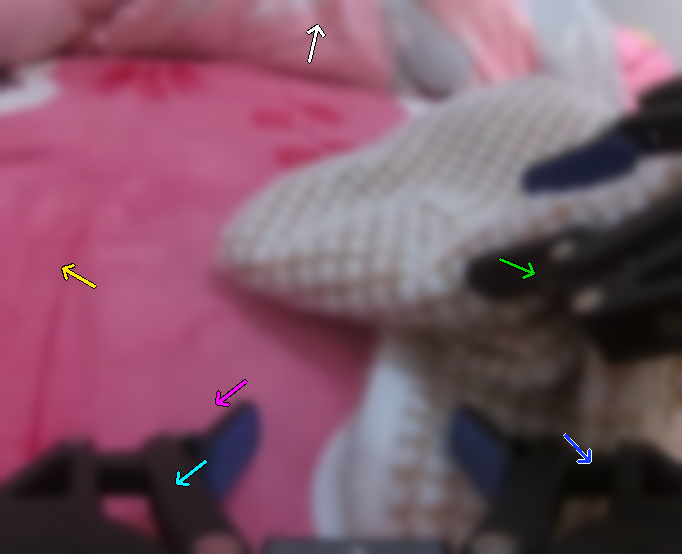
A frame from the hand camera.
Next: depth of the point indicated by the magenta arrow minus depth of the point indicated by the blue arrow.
About 78 millimeters.

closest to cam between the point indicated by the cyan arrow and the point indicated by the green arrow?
The point indicated by the cyan arrow.

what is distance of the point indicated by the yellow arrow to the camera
About 187 millimeters.

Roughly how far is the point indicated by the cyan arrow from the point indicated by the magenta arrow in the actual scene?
About 87 millimeters.

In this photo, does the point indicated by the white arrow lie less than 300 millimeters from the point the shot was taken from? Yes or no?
No.

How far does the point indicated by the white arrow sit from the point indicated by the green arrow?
About 470 millimeters.

